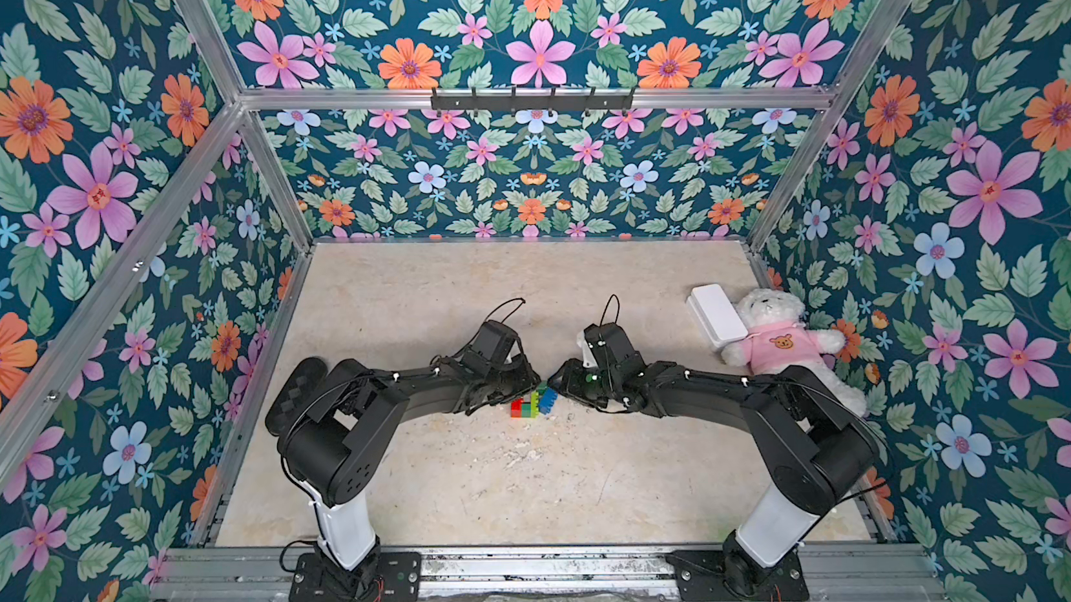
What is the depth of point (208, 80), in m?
0.89
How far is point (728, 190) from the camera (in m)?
1.15
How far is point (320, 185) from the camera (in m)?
1.13
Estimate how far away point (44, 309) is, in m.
0.58
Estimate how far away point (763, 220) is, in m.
1.19
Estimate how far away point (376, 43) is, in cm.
87.5
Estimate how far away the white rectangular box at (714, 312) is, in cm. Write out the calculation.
Physical size ≈ 13.9 cm
Edges: (698, 285), (731, 340)
Size in the image = sqrt((731 - 698)^2 + (340 - 285)^2) = 64 px
Focal length ≈ 470 px
Distance from the camera = focal length * physical size / size in the image = 470 * 13.9 / 64 = 102.1 cm
